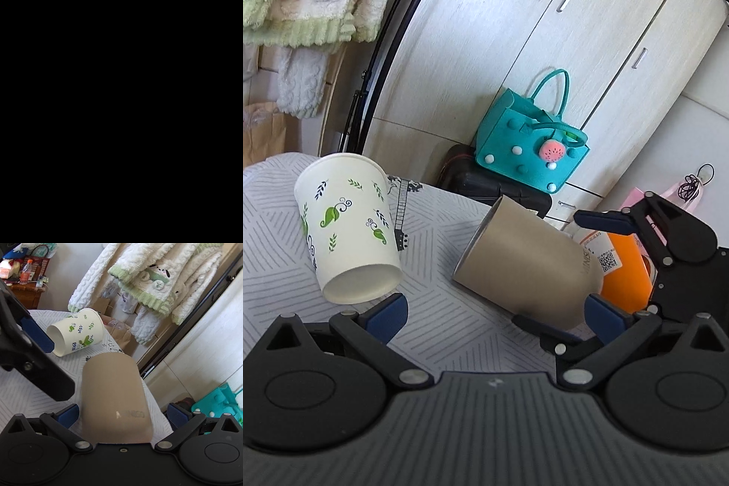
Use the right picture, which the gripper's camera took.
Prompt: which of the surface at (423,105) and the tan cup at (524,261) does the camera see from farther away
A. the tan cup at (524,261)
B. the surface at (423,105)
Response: B

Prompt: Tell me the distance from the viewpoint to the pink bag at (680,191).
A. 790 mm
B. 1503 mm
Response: A

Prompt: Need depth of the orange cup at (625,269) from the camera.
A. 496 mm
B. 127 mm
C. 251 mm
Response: C

